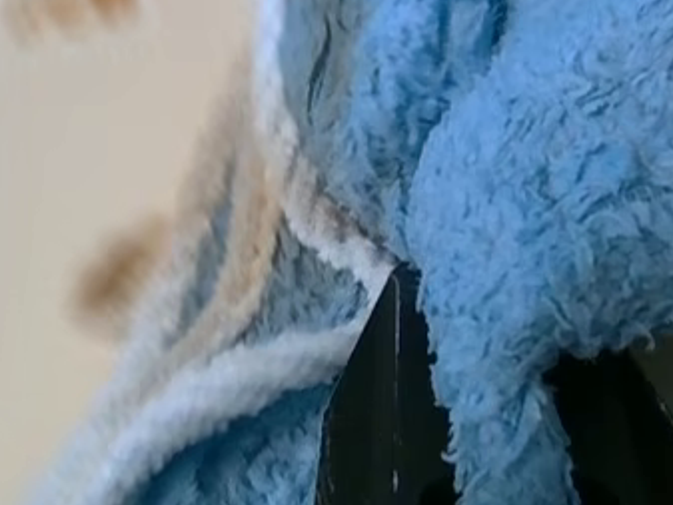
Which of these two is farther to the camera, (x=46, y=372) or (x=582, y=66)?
(x=46, y=372)

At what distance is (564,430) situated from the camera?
0.263ft

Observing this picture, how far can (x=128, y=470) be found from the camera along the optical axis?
110 mm

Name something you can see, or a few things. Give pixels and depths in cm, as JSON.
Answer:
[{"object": "rag", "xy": [588, 184], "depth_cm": 8.0}]

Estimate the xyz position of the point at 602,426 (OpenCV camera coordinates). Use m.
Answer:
(0.028, 0.018, 0.081)

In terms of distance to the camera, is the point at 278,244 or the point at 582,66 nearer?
the point at 582,66

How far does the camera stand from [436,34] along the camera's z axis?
3.92 inches

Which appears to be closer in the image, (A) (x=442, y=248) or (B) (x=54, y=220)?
(A) (x=442, y=248)

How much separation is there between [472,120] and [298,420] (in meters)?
0.049

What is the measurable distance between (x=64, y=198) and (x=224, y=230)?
0.209 ft

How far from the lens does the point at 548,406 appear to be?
80 mm

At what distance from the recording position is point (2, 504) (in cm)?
15.6

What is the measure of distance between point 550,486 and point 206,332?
0.060 m

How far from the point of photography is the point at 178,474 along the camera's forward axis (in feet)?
0.367

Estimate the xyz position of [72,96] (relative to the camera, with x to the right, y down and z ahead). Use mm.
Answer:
(-58, -35, 180)

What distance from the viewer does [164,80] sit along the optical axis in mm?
169

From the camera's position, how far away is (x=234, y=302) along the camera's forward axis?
0.387 ft
